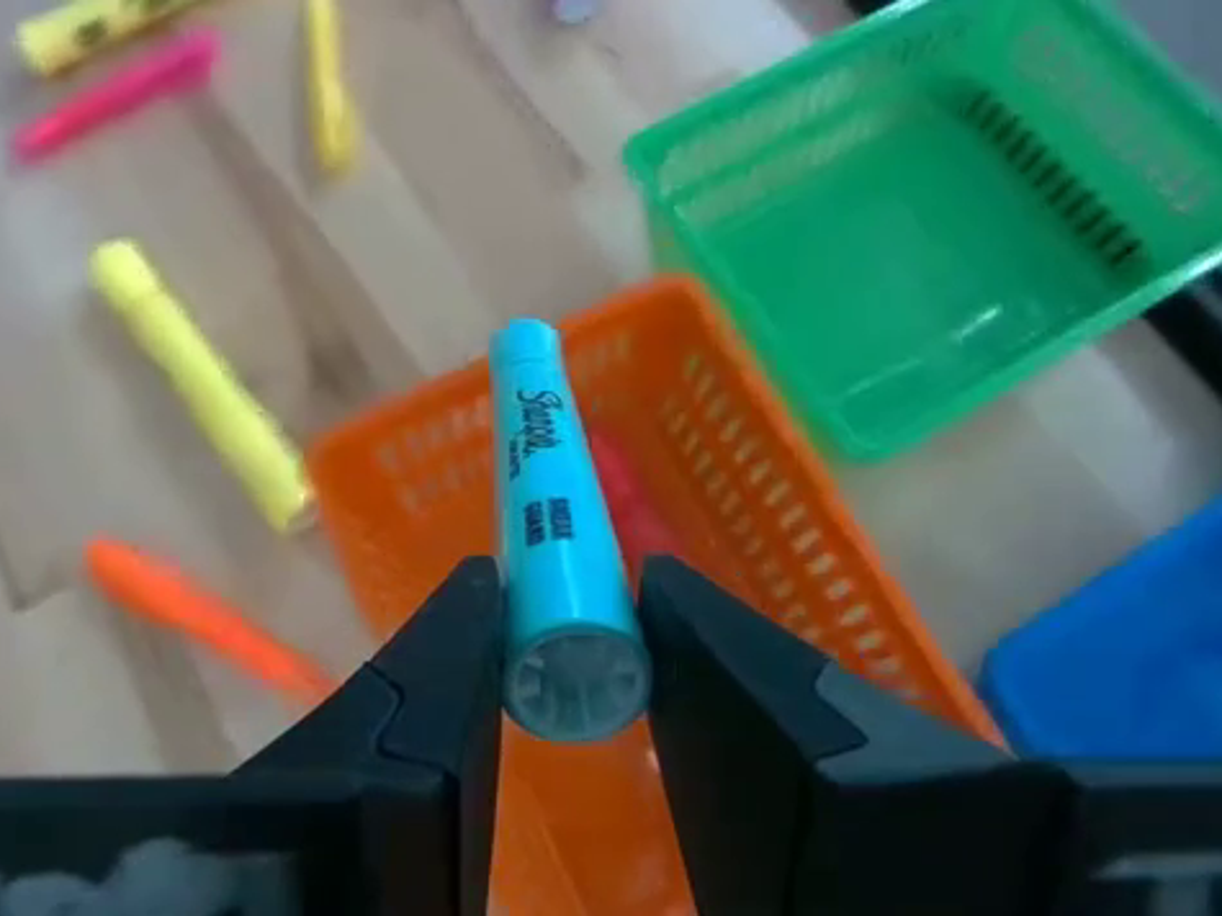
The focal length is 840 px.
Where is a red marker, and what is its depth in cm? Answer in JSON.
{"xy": [176, 73], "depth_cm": 31.6}
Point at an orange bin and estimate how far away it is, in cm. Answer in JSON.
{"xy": [672, 389], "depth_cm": 24.1}
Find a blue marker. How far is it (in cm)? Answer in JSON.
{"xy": [574, 670], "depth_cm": 9.4}
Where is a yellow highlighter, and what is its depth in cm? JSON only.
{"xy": [255, 448], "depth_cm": 25.1}
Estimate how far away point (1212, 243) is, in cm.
23.8
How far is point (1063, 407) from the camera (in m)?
0.262
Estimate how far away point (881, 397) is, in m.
0.262
